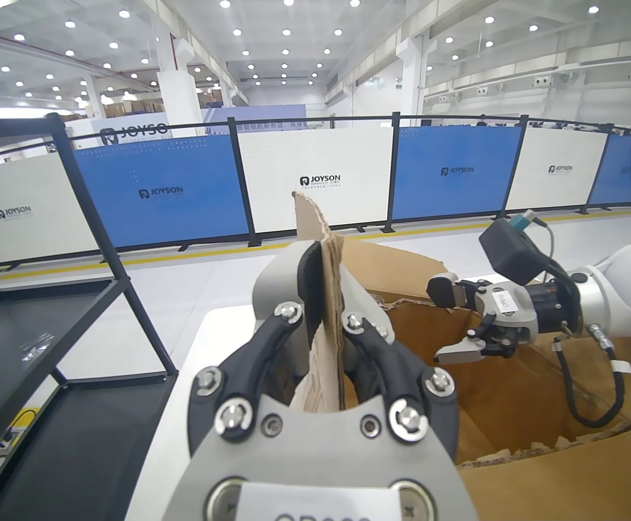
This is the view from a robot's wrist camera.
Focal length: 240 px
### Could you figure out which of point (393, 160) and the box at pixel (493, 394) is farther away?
point (393, 160)

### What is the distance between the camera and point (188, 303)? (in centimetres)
168.7cm

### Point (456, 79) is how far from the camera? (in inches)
160.0in

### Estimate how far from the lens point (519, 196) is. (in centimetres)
265.8cm

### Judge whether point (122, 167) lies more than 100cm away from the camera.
yes

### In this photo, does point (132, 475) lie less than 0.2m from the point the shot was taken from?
no

